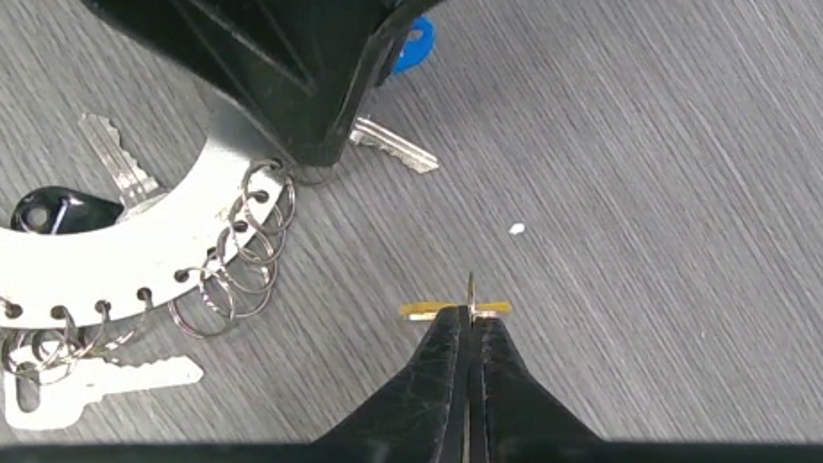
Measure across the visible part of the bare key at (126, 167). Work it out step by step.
Physical span ≈ 3.1 cm
Endpoints: (104, 117), (145, 208)
Span in the image = √((145 - 104)² + (208 - 117)²) = 100 px
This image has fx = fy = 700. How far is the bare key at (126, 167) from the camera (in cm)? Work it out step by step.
Depth = focal length · physical span / span in the image = 700 · 3.1 / 100 = 21.7 cm
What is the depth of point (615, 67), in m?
0.267
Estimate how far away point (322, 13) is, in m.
0.135
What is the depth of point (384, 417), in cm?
8.9
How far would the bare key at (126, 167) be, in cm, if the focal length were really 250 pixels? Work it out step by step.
Depth = focal length · physical span / span in the image = 250 · 3.1 / 100 = 7.8 cm
